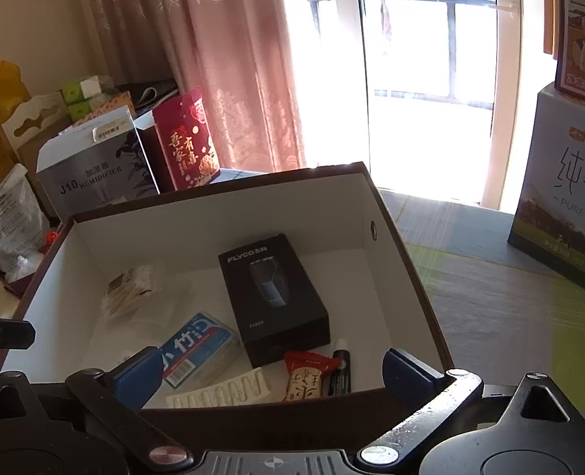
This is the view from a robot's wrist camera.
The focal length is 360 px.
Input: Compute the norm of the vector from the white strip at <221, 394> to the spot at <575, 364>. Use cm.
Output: About 34.1cm.
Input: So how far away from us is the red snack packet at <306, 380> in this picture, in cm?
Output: 27.6cm.
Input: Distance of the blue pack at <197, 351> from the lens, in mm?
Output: Its depth is about 309mm.
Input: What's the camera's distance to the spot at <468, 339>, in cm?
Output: Somewhere near 31.4cm.
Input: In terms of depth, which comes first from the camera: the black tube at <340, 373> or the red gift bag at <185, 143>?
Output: Closer: the black tube
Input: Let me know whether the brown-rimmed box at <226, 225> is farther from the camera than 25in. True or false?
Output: false
